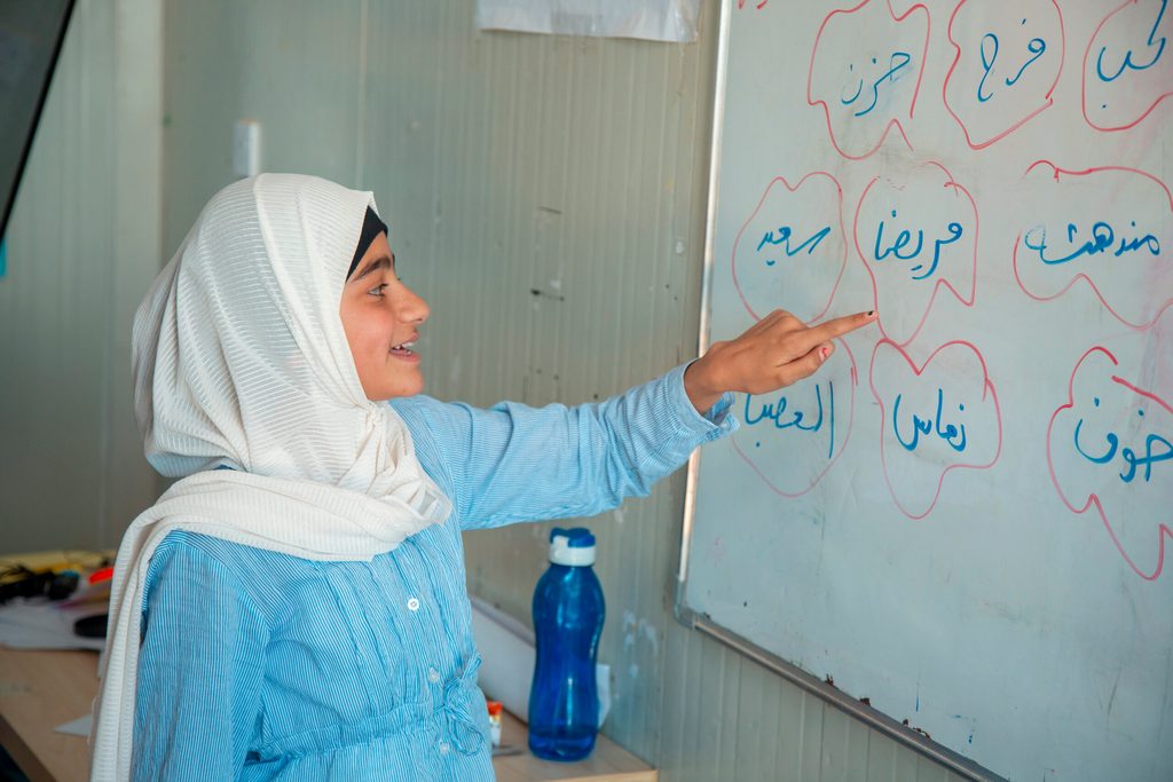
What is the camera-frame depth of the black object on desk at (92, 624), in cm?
220.3
